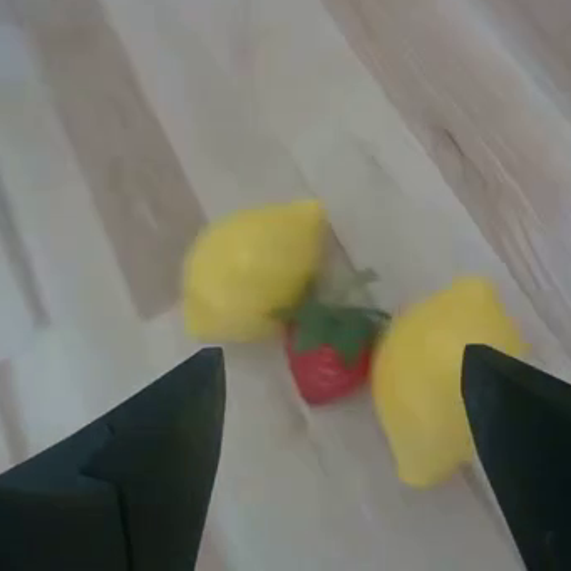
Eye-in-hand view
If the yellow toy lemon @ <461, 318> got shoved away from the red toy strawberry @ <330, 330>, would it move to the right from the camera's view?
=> Yes.
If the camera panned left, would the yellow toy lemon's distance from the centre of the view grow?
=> Yes.
